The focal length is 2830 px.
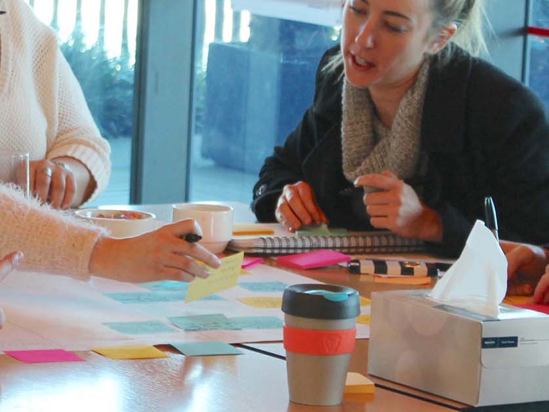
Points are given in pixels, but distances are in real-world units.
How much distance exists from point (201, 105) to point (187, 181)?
313 mm

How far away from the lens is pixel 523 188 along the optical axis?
528cm

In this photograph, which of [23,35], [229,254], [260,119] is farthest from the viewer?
[260,119]

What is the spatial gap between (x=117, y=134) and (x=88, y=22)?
48 centimetres

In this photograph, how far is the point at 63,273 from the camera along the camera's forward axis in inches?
162

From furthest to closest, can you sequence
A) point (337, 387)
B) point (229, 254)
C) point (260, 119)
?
point (260, 119), point (229, 254), point (337, 387)

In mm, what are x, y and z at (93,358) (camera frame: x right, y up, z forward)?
(-224, -189, 3506)

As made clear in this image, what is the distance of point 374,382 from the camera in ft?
11.2

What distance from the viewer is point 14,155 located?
194 inches

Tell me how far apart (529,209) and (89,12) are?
6.63 m

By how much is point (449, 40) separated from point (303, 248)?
0.77 metres

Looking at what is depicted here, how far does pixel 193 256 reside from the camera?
3.95 m

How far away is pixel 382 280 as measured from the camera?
4.67 metres

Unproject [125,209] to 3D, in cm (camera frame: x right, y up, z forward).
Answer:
(-28, -1, 530)

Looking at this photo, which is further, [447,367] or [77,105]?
[77,105]

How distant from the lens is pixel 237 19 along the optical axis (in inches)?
438

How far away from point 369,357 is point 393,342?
0.27ft

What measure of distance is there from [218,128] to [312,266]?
6.68 meters

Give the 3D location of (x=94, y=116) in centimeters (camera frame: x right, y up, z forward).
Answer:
(-76, 38, 1189)

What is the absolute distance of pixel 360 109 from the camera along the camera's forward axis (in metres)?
5.71

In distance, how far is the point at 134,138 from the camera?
11385 mm

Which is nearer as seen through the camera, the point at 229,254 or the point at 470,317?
the point at 470,317
